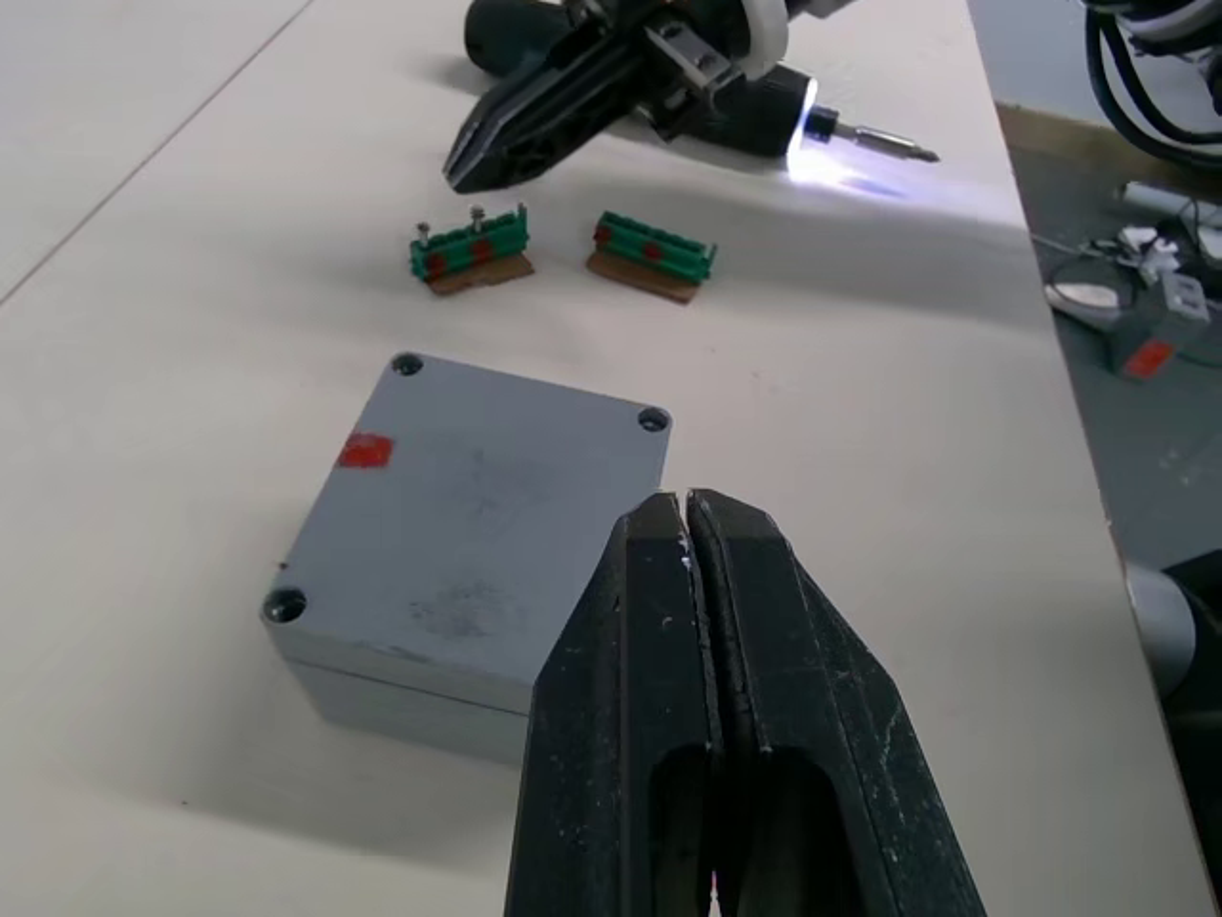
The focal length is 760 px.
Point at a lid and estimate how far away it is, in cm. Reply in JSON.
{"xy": [478, 509], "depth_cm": 16.0}
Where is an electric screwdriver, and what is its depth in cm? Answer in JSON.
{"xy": [860, 140], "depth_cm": 39.3}
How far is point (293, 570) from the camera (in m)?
0.146
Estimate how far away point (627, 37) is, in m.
0.249
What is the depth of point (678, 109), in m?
0.270
